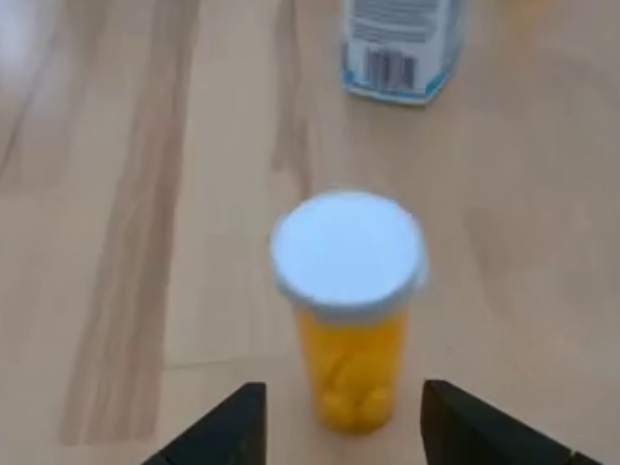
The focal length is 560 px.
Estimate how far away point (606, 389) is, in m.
0.14
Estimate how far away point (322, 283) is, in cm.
10.0
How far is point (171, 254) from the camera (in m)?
0.19
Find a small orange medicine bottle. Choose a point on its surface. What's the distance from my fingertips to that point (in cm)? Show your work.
Where the fingertips would meet: at (343, 403), depth ≈ 10.9 cm
Small orange medicine bottle: at (349, 262), depth ≈ 10.1 cm
Forward = object depth - fingertip depth = 10.1 - 10.9 = -0.8 cm
Right of the fingertips ≈ 0.0 cm
Down from the fingertips ≈ -2.6 cm
Distance = sqrt(forward^2 + right^2 + down^2) = sqrt((-0.8)^2 + 0.0^2 + (-2.6)^2) = 2.7 cm
